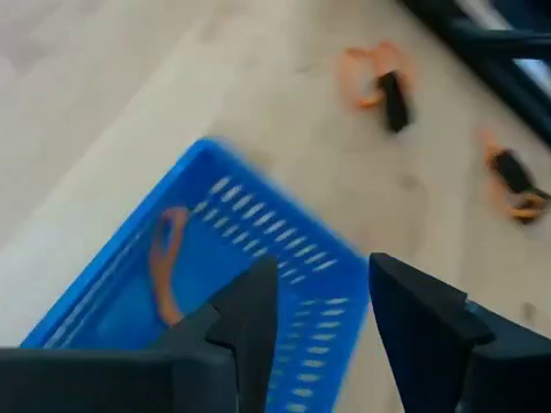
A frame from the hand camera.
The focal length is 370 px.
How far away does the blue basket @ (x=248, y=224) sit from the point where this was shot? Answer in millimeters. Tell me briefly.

Around 197 mm.

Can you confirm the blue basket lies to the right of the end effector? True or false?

false

